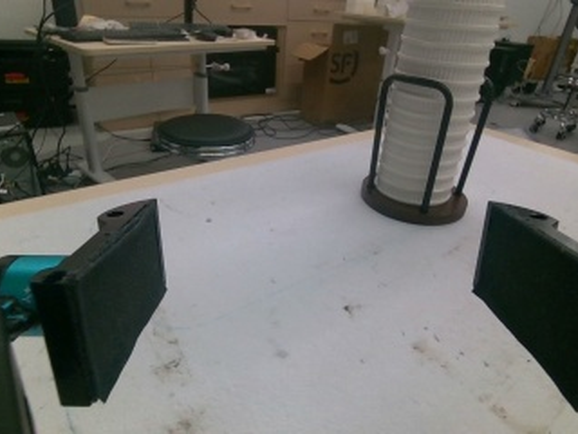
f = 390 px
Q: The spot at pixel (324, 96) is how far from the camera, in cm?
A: Depth: 261.1 cm.
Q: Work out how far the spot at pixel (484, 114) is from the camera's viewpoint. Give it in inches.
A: Estimated at 14.5 in.
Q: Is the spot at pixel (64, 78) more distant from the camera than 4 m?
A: no
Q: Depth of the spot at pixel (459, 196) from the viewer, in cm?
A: The spot at pixel (459, 196) sits about 40.7 cm away.
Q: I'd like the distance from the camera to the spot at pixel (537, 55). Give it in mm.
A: Its depth is about 3996 mm.
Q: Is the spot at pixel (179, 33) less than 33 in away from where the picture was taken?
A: no
